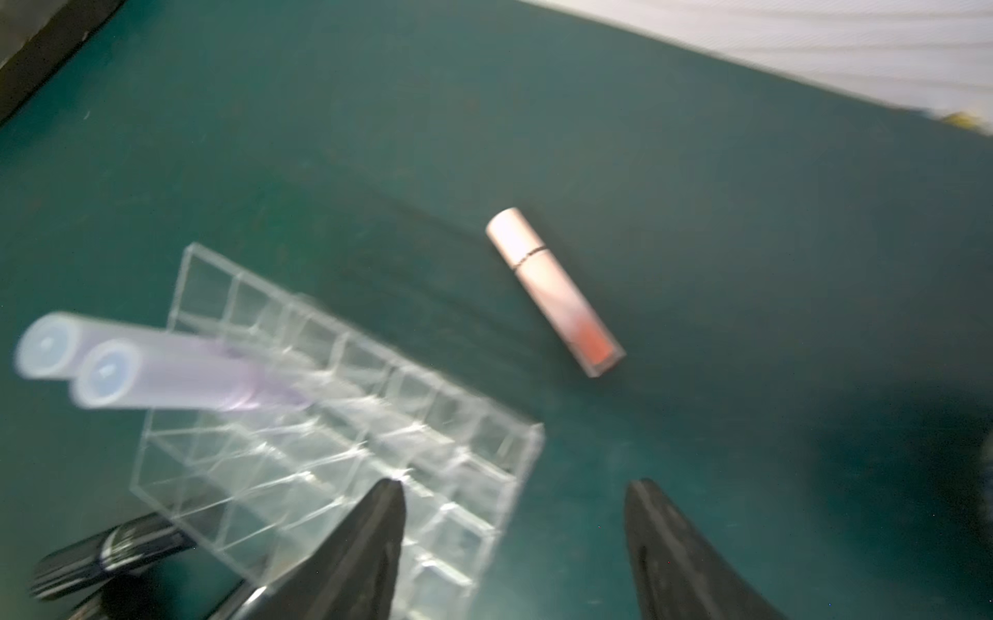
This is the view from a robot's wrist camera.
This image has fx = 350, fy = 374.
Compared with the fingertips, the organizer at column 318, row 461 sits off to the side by 9.6 centimetres to the left.
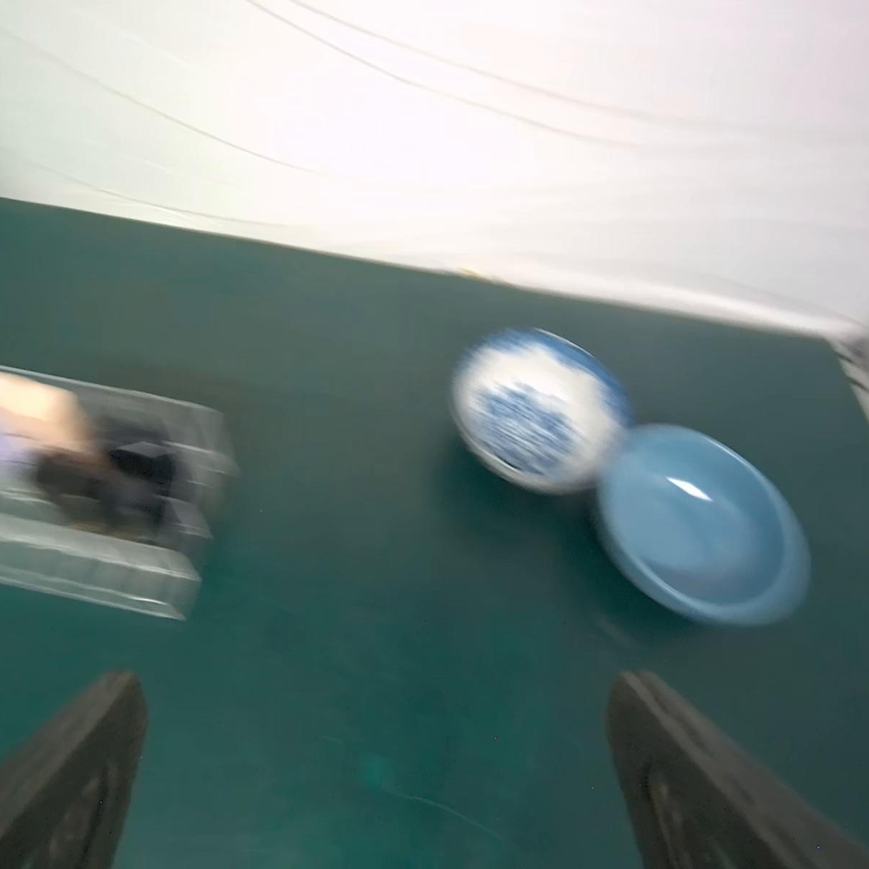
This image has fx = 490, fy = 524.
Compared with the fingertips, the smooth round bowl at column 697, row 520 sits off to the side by 22.6 centimetres to the right.
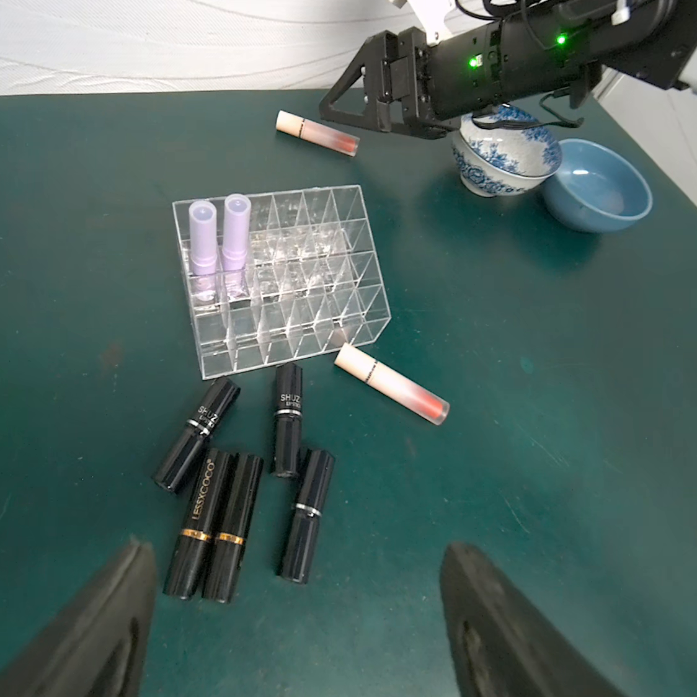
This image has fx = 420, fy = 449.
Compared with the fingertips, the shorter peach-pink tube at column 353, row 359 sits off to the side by 4.2 centimetres to the right.
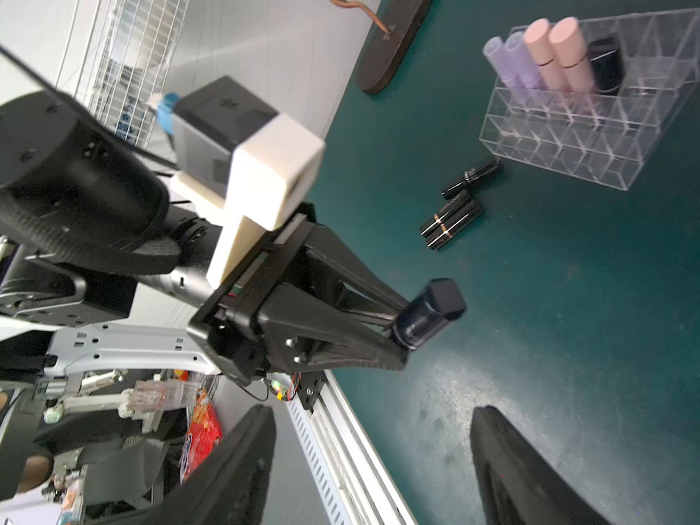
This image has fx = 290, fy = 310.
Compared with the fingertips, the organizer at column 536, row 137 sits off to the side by 18.6 centimetres to the right.
